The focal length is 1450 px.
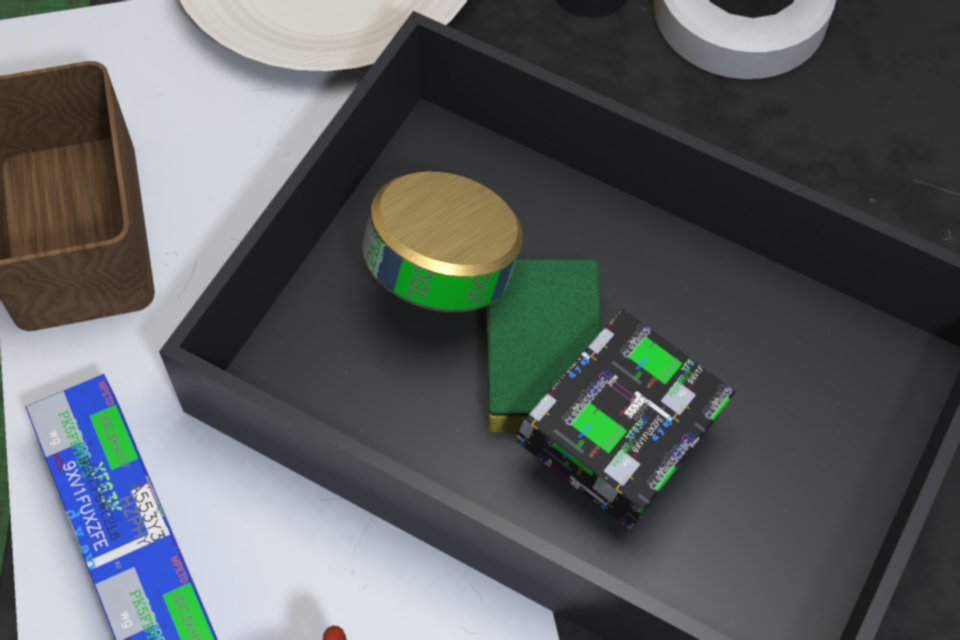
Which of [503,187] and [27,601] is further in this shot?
[503,187]

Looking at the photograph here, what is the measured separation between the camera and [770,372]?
83.0 cm

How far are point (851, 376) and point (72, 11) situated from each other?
54.8 centimetres

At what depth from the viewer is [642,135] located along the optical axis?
32.70 inches

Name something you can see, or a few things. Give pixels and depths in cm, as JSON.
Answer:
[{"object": "box", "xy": [624, 417], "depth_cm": 75.5}, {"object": "can", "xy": [441, 241], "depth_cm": 77.6}]

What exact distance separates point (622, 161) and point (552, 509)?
21.5 cm

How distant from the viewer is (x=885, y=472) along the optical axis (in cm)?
80.1

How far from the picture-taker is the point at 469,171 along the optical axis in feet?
2.929

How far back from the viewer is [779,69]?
0.925 metres

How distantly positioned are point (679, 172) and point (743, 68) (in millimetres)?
119

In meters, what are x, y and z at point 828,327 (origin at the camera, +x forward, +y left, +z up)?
(0.844, -0.202, -0.004)

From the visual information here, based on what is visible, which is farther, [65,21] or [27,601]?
[65,21]

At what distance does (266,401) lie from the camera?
29.09 inches

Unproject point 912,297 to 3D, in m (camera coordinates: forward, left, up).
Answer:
(0.823, -0.245, 0.013)

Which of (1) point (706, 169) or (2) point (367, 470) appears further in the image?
(1) point (706, 169)

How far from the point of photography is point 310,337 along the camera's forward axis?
2.747 ft

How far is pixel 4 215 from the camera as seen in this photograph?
2.842ft

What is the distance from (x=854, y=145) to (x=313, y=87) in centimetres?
34.3
